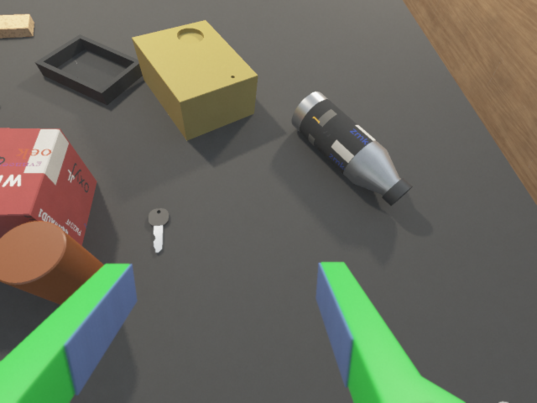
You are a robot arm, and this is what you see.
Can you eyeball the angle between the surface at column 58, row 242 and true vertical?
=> 90°
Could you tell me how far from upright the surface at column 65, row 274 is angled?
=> 0°
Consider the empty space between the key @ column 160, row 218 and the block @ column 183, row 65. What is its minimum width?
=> 10 centimeters
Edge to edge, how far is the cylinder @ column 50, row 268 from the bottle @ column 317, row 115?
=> 25 centimeters
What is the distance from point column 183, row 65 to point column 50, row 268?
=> 24 centimeters
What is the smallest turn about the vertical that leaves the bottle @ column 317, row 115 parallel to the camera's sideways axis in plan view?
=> 51°
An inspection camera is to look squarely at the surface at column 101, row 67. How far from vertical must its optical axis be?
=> 0°
